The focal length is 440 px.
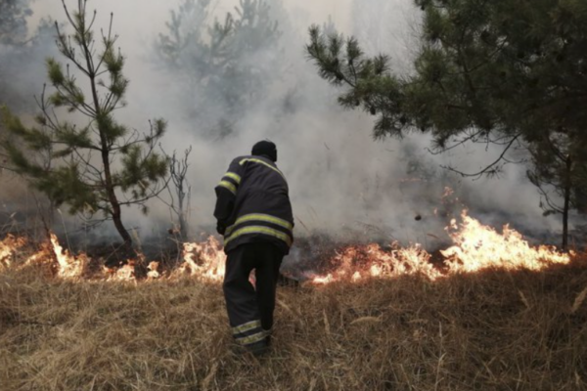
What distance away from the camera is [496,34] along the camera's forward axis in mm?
3086

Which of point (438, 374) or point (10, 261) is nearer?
point (438, 374)

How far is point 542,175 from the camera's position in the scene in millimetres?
5816

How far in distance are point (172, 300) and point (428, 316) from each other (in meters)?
2.44

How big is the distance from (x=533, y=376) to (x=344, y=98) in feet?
9.11

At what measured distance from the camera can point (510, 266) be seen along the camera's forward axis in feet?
15.4

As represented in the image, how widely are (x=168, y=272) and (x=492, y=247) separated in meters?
4.30

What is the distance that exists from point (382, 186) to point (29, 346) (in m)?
8.86

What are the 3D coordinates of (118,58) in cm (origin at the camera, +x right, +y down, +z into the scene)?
(-251, -198, 638)

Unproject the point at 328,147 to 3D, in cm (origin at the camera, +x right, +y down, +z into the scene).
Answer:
(96, -134, 1227)

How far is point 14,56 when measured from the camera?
11242 mm

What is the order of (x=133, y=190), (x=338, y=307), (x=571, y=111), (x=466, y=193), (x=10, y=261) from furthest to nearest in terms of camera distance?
(x=466, y=193)
(x=133, y=190)
(x=10, y=261)
(x=338, y=307)
(x=571, y=111)

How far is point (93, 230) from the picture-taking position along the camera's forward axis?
28.6 feet

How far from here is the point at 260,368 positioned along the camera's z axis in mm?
3273

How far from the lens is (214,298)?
14.4 ft

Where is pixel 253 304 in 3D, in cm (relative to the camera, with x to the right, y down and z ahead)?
(-30, 82, 332)

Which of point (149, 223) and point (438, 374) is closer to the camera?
point (438, 374)

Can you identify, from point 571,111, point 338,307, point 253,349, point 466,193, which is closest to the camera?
point 571,111

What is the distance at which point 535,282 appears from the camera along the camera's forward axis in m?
4.18

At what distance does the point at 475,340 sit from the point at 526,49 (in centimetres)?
220

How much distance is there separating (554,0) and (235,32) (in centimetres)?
1185

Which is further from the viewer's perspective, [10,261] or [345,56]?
[10,261]

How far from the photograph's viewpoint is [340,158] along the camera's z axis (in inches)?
480
